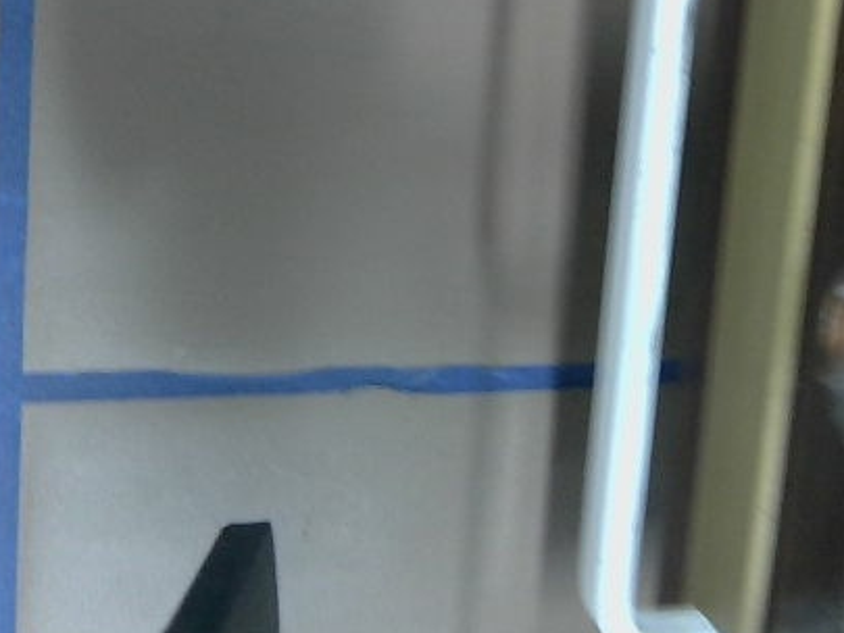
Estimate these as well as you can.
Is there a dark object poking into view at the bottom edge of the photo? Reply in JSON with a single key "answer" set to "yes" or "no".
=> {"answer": "yes"}
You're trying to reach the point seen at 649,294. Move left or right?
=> right
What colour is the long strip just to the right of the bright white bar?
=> It is a dull, olive-like yellow.
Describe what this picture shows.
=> A blurry close-up of a pale greyish surface marked with blue strips, with a bright white bar and a yellowish strip running up the right side and a dark gripper tip at the bottom.
